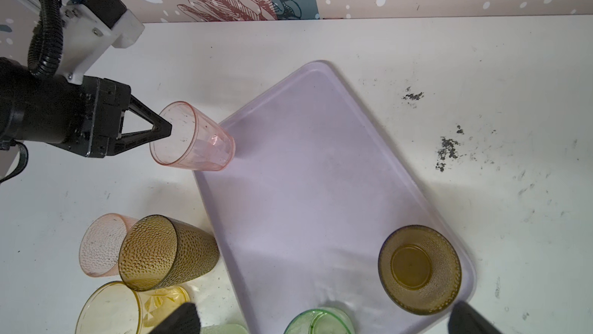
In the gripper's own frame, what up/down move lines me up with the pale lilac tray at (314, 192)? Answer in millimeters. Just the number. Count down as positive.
105
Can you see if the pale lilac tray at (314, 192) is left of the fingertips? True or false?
True.
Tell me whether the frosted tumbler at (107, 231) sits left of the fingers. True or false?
True.
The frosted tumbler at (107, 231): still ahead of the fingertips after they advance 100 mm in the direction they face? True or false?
True.
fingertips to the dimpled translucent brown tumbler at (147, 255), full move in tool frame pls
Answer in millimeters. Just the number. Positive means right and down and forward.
(-217, 145, 178)
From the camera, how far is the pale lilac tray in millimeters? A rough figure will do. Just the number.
364
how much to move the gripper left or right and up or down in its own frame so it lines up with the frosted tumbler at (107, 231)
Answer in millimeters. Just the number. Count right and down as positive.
(-297, 144)
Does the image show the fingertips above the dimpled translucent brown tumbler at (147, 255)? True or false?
False.
